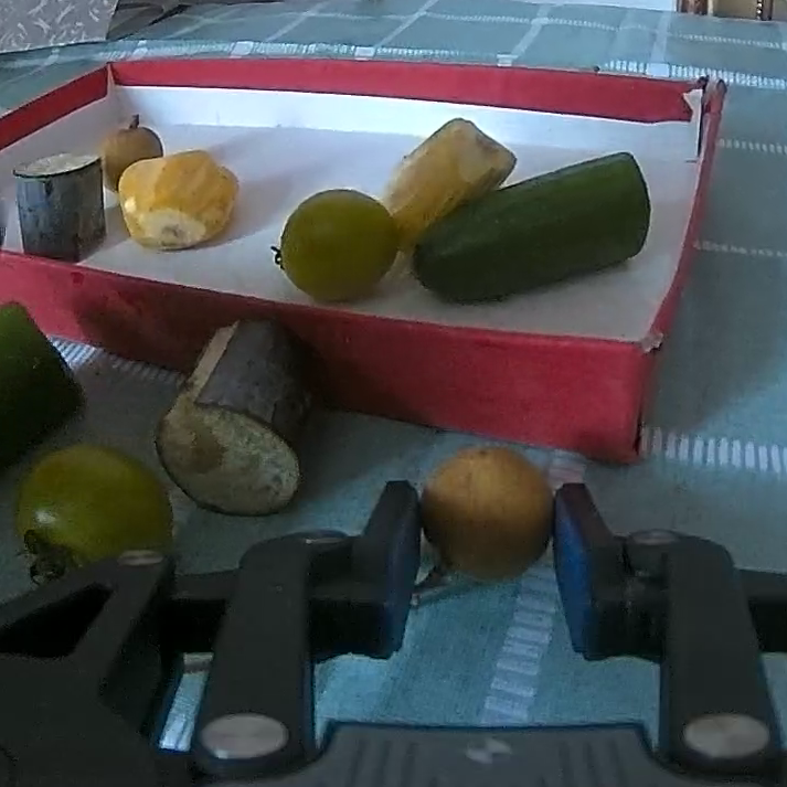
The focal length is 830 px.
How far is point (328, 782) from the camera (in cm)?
5.2
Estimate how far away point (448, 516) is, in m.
0.130
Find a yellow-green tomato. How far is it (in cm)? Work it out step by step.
Pixel: (340, 244)
Opposite edges: (290, 213), (385, 277)
Size in pixels = sqrt((385 - 290)**2 + (277 - 213)**2) = 115 px
Real size ~ 3.6 cm
Depth = focal length * real size / size in pixels = 830 * 3.6 / 115 = 26.0 cm
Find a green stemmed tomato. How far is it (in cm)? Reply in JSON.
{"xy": [97, 507], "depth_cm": 15.0}
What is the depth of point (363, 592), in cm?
8.7
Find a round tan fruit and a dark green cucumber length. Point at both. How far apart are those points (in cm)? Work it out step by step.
Round tan fruit: at (489, 512), depth ~ 12.9 cm
Dark green cucumber length: at (533, 231), depth ~ 24.6 cm
Offset in the image plane ~ 5.7 cm
Depth offset = 24.6 - 12.9 = 11.7 cm
Straight-line distance = sqrt(offset in the image plane**2 + depth offset**2) = sqrt(5.7**2 + 11.7**2) = 13.0 cm
